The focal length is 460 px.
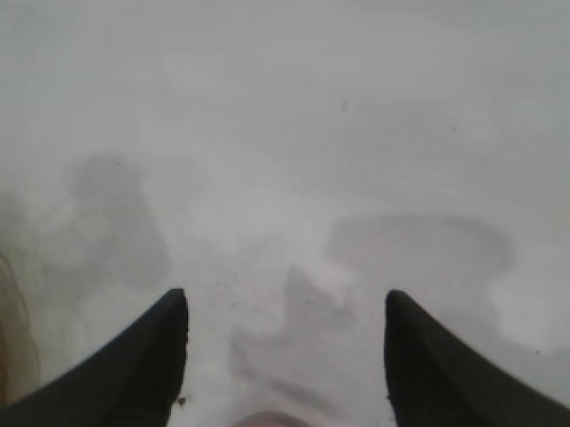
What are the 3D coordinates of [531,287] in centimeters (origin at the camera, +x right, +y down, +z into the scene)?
(12.4, 4.3, 23.4)

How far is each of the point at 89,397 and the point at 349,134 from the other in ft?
0.746

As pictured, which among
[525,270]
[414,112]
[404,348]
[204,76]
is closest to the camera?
[404,348]

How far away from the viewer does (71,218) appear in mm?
322

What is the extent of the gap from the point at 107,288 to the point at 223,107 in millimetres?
143

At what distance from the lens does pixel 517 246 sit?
0.240m

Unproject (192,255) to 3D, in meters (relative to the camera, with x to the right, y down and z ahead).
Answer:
(-0.061, 0.033, 0.291)

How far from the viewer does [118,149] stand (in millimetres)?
323

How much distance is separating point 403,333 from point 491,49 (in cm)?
21.7

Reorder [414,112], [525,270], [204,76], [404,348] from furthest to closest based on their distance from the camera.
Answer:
[204,76], [414,112], [525,270], [404,348]

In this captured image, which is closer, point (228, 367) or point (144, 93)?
point (228, 367)

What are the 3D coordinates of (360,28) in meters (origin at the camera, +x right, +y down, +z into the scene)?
(0.045, -0.111, 0.289)

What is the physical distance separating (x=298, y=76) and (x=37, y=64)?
21.4cm

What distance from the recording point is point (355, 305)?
25.7cm

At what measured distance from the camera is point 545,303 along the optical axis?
0.231 m

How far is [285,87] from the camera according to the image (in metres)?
0.296

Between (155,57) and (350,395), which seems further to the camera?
(155,57)

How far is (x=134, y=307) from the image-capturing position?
295 millimetres

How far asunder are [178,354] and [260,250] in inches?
6.60

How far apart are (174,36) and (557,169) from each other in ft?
0.851

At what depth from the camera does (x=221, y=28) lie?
0.319 m

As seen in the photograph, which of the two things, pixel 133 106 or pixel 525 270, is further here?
pixel 133 106

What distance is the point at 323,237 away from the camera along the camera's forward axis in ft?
0.883
